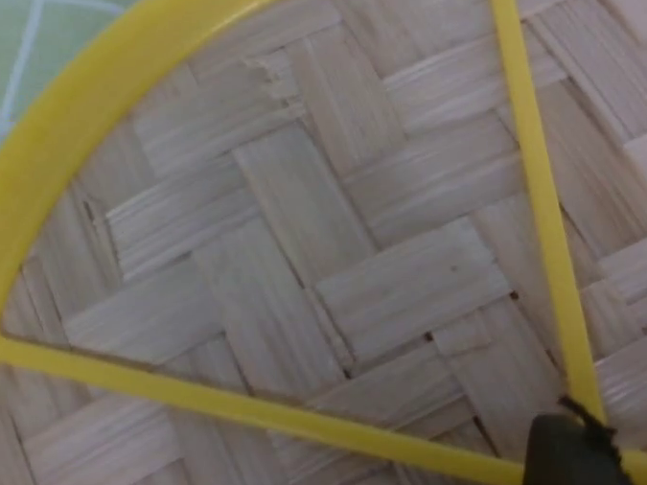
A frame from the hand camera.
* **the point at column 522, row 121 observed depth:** 16.2 cm
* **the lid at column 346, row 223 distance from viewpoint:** 15.5 cm
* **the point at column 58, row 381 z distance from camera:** 14.6 cm
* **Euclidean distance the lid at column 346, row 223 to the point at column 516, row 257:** 3.0 cm
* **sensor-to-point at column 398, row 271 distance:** 15.2 cm
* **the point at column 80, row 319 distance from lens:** 15.0 cm
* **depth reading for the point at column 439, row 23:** 17.0 cm
